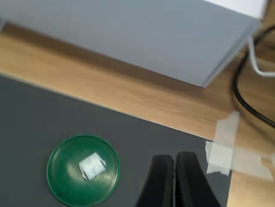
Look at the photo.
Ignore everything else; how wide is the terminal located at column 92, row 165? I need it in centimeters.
~2.9 cm

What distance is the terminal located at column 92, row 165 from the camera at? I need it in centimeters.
~44.7 cm

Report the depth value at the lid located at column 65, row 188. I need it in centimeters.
~43.1 cm

